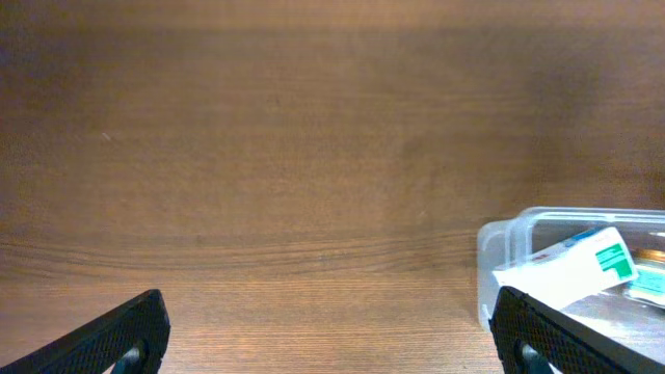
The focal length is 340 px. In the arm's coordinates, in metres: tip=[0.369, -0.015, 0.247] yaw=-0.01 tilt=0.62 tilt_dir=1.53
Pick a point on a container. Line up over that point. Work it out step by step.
Container: at (627, 320)
Going straight down, the gripper lands at: (326, 261)
Offset right in the picture: about 0.314 m
Offset up in the picture: about -0.058 m
Picture right, in the arm's axes = (cos(yaw), sin(yaw)) = (cos(-0.01), sin(-0.01)) = (1.000, -0.010)
Picture up, in the arm's axes = (-sin(yaw), cos(yaw)) = (0.010, 1.000)
Move = offset right * picture right + offset up * picture up = 0.314 * (1.000, -0.010) + (-0.058) * (0.010, 1.000) = (0.313, -0.061) m
New position = tip + move = (0.369, -0.015) + (0.313, -0.061) = (0.682, -0.076) m
Length of the move = sqrt(0.313^2 + (-0.061)^2) = 0.319 m
Lined up to begin with (within 0.02 m)? 0.319 >= 0.02, so no
